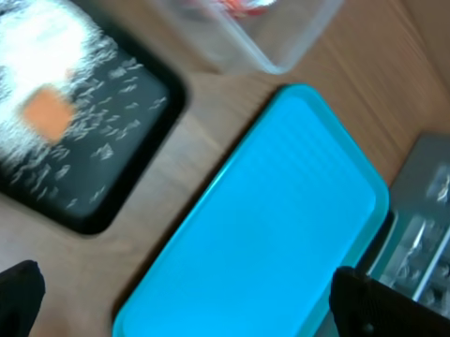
the black tray near <81, 199> left/right from fingers (mm)	111 left
